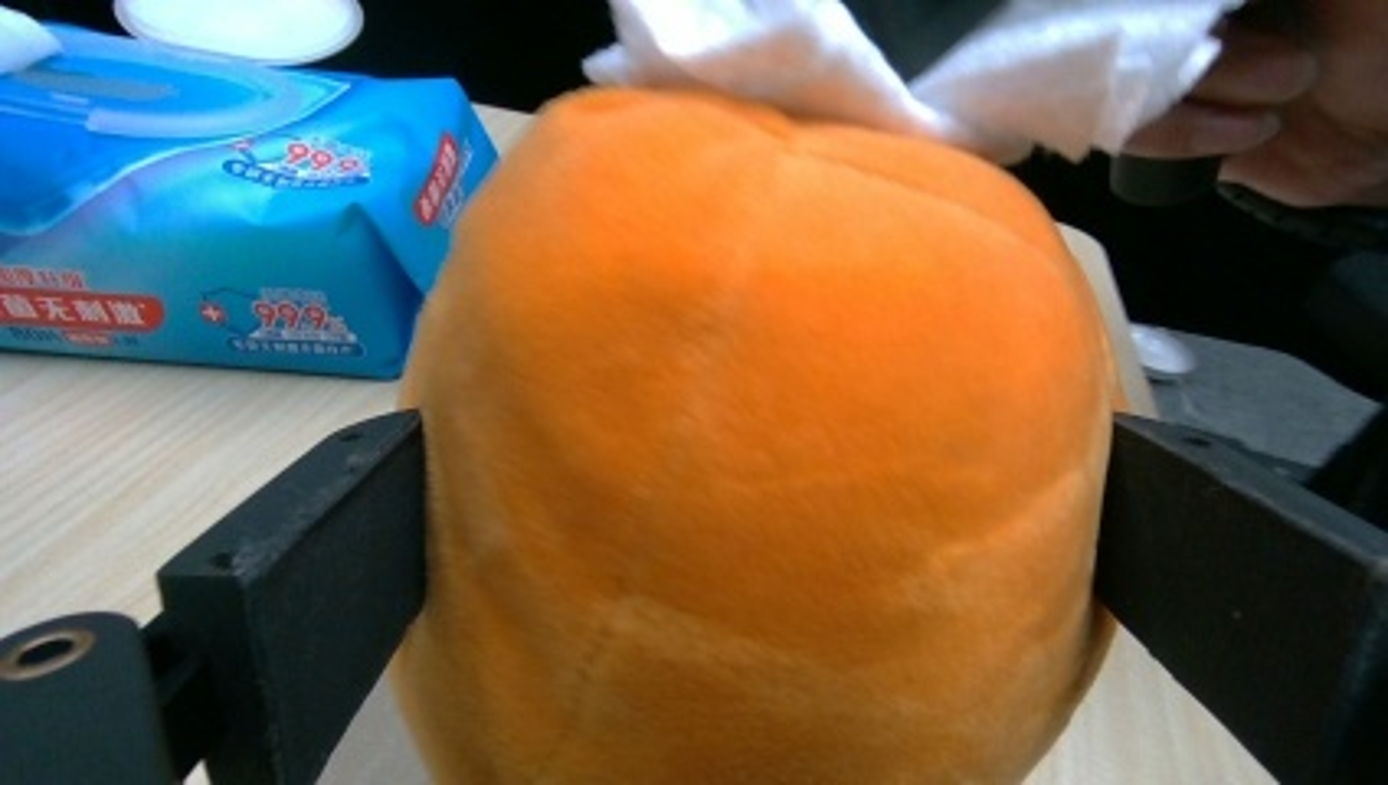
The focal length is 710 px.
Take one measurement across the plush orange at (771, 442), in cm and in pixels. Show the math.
Actual size ≈ 7.6 cm
Opposite edges: (427, 433), (1104, 452)
Apparent size = √((1104 − 427)² + (452 − 433)²) = 677 px
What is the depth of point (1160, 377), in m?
1.482
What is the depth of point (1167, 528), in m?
0.079
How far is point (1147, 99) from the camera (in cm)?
8.5
